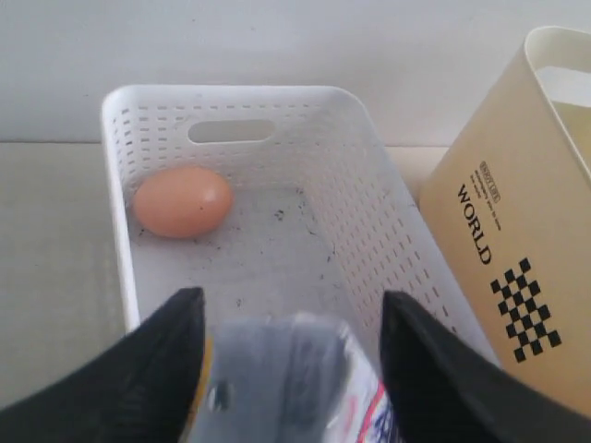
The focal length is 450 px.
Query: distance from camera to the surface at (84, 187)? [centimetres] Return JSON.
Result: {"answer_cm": 29.1}
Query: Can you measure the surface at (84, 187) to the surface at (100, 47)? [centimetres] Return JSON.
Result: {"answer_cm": 8.8}
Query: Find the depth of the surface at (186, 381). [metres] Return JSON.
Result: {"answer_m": 0.101}
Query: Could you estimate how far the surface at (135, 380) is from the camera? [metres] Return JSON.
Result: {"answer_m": 0.074}
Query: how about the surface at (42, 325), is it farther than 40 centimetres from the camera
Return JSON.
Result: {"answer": false}
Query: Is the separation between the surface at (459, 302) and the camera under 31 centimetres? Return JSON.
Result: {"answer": true}
